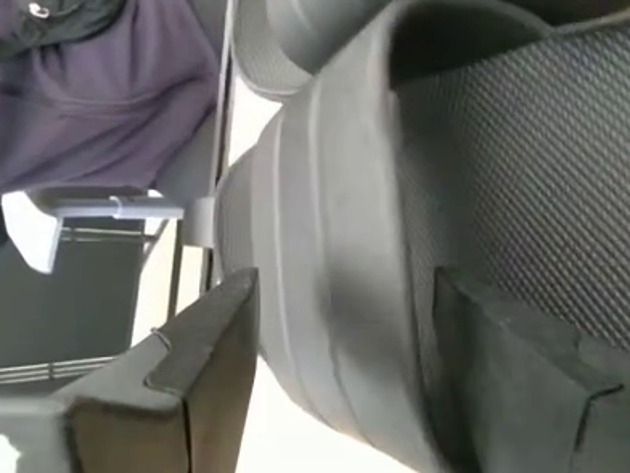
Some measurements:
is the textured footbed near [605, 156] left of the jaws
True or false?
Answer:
False
